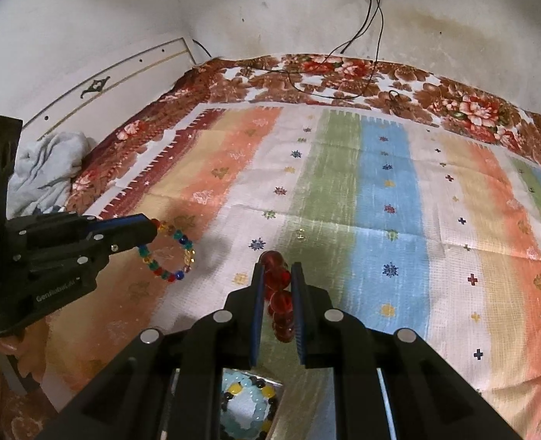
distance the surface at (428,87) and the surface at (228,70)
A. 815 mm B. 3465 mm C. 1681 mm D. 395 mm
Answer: A
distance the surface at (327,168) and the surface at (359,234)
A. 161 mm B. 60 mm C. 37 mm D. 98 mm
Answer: A
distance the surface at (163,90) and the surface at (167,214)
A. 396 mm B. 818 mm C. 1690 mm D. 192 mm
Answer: B
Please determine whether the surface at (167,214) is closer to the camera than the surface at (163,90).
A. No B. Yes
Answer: B
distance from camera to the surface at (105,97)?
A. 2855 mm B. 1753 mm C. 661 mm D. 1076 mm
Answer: C
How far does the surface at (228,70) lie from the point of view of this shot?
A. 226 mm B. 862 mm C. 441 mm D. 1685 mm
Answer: B
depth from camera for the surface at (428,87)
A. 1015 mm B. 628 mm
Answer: B
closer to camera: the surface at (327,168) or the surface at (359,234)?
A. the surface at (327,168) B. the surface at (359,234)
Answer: B
